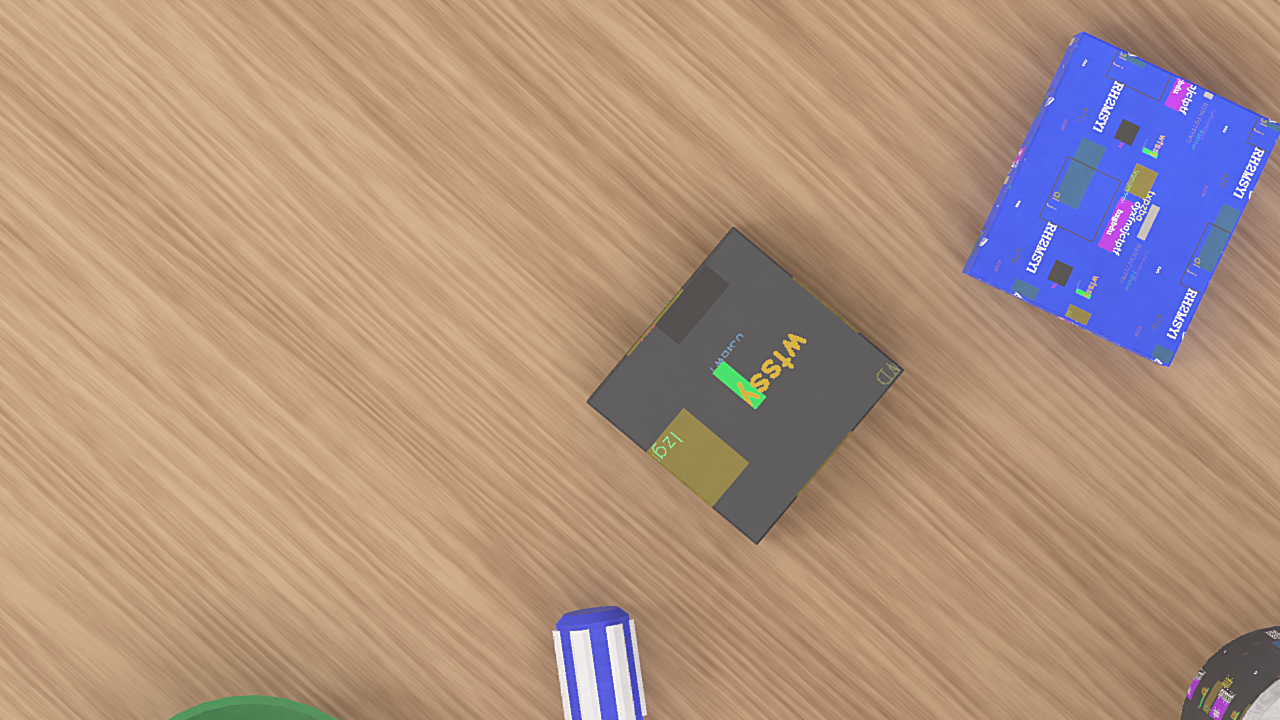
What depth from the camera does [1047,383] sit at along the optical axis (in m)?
1.240

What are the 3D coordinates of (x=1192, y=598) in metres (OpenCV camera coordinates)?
(0.194, 0.084, 1.242)

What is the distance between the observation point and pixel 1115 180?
120.9 cm

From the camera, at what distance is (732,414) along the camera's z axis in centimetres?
121.4

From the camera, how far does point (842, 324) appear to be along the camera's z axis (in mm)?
1212

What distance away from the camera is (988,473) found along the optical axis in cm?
124.1

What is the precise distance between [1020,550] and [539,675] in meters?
0.175

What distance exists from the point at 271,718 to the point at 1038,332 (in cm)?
29.9

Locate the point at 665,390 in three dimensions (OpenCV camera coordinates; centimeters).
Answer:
(0.9, 1.0, 121.3)

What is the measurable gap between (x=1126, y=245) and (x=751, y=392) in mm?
138

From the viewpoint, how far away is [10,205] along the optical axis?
4.060 feet

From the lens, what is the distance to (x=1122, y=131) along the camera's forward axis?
1208 millimetres

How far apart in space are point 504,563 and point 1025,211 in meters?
0.219

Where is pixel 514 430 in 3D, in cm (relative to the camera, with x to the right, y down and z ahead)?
(-4.4, 2.5, 124.0)

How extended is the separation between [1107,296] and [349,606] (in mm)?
285

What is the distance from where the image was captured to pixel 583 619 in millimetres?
1218

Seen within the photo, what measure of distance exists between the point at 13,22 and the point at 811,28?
0.914 feet

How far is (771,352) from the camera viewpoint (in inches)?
47.75
